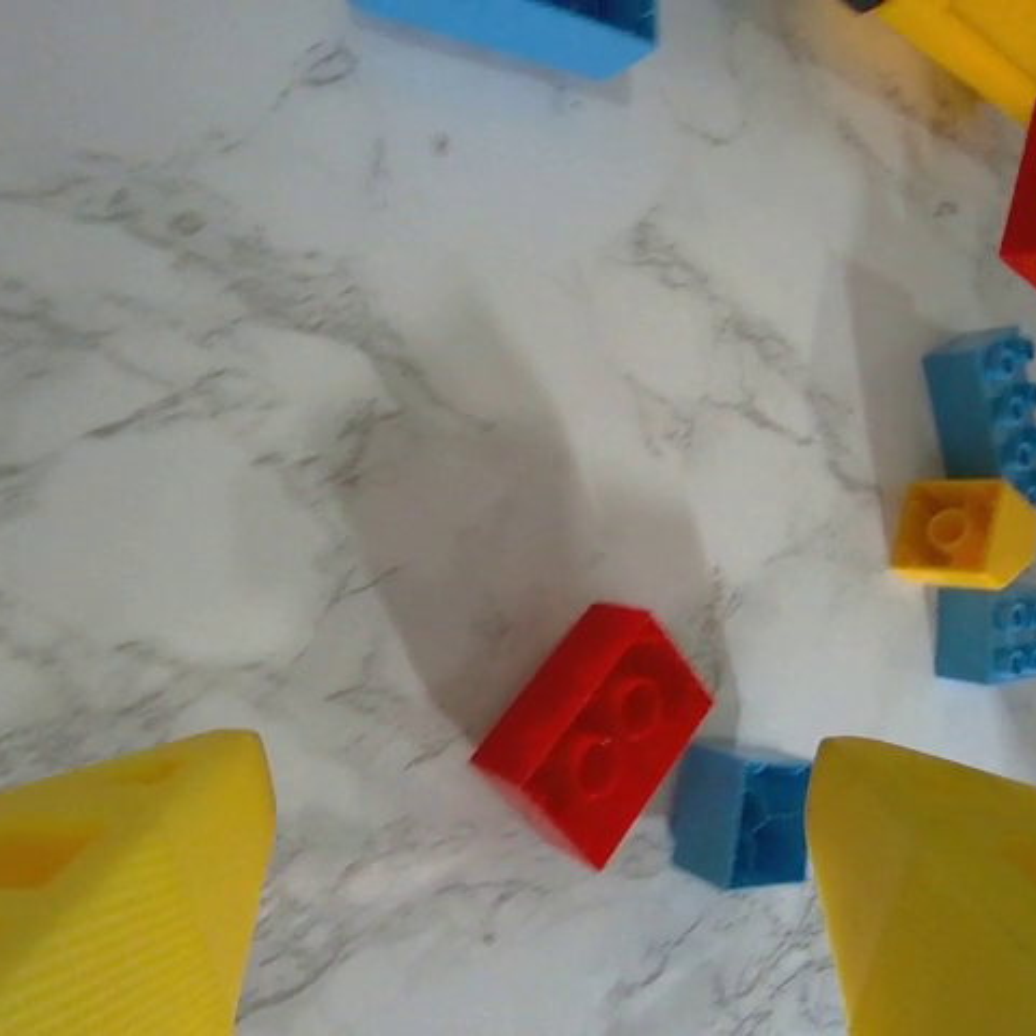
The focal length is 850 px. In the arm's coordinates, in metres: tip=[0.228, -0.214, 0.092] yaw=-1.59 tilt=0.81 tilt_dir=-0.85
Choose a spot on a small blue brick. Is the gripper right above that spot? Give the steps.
Small blue brick: at (1013, 635)
Where the gripper would land: (280, 665)
Error right in the picture ≈ 0.246 m
Error up in the picture ≈ -0.010 m, ignoring height (the point only appears above the landing spot because of the viewpoint)
Picture right, in the arm's axes = (cos(yaw), sin(yaw)) = (cos(-1.59), sin(-1.59)) = (-0.019, -1.000)
Picture up, in the arm's axes = (-sin(yaw), cos(yaw)) = (1.000, -0.019)
Move = error right · picture right + error up · picture up = 0.246 · (-0.019, -1.000) + (-0.010) · (1.000, -0.019) = (-0.015, -0.246) m
Goal = tip + move = (0.228, -0.214) + (-0.015, -0.246) = (0.213, -0.460) m
Length of the move = √((-0.015)² + (-0.246)²) = 0.246 m
Lined up (within 0.02 m)? 0.246 ≥ 0.02, so no
